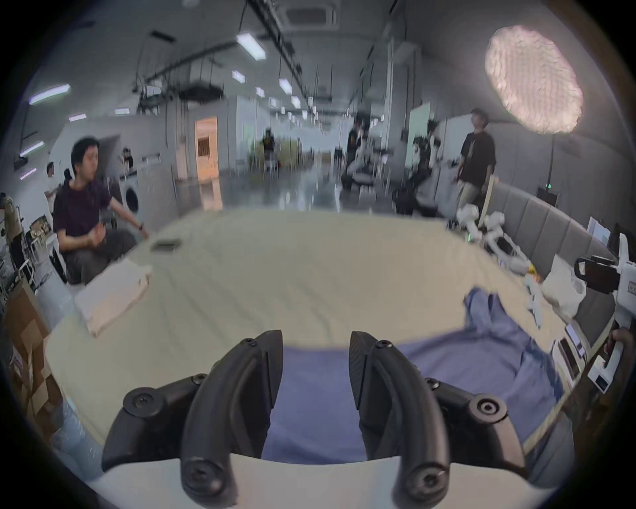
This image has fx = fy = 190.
Input: Which object lies further away from the lens, the surface at <476, 251> or the surface at <449, 312>?
Output: The surface at <476, 251>.
Input: Which object lies further away from the lens, the surface at <161, 251> or the surface at <351, 186>?
Output: The surface at <351, 186>.
Input: Which object lies further away from the lens, the surface at <348, 123> or the surface at <284, 191>?
Output: The surface at <348, 123>.
Input: Guess how far the surface at <442, 139> is from the lens. Use m. A rough figure will do.
Output: Roughly 2.5 m.
